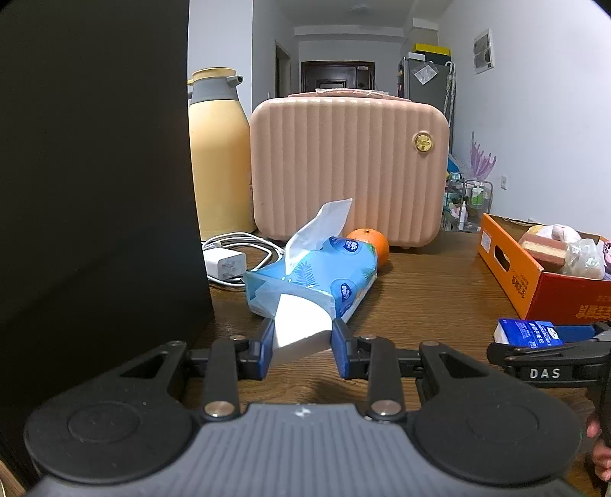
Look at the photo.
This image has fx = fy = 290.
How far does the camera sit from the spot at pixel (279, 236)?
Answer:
Around 0.46 meters
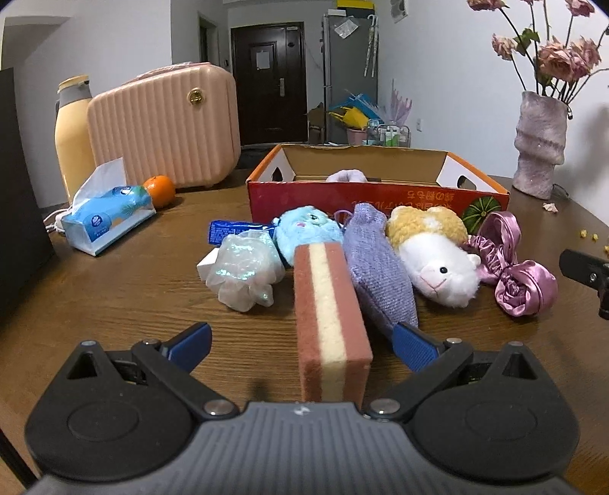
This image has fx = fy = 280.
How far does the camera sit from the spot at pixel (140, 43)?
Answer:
Around 1.83 meters
